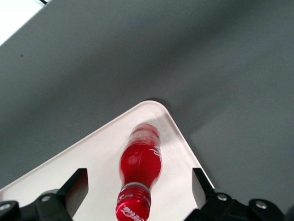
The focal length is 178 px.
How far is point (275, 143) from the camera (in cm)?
31.4
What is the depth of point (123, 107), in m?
0.306
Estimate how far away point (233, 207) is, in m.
0.089
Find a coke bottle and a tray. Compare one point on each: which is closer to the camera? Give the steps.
Coke bottle: at (139, 168), depth ≈ 17.7 cm
Tray: at (102, 175), depth ≈ 32.5 cm
Comparison: 17.7 < 32.5
Answer: coke bottle
